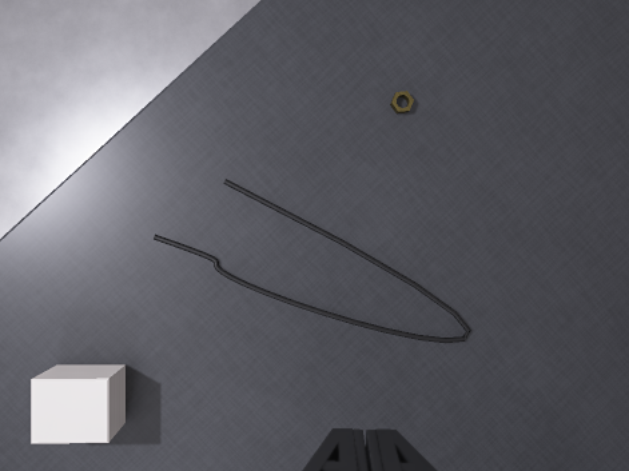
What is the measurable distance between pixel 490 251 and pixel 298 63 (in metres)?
0.179

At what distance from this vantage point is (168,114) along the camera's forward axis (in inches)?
15.65

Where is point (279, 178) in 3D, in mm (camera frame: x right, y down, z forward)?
(-23, -37, 402)

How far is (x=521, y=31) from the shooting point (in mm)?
414

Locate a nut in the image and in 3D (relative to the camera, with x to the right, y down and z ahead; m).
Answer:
(406, 98), at (0.060, -0.090, 0.404)

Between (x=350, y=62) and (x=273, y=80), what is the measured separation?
5.3 centimetres

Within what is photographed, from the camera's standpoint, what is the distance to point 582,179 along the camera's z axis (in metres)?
0.415

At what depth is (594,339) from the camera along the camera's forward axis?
0.414 metres

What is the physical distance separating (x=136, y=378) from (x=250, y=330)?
0.261 ft

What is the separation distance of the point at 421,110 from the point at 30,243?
0.880ft

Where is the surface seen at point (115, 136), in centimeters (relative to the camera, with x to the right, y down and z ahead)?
(-12.8, -6.3, 39.5)

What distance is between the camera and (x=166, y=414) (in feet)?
1.294

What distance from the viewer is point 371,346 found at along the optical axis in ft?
1.325

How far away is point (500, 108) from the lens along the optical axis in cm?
41.2

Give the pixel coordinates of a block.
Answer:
(78, 403)

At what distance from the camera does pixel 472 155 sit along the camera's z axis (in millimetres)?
410
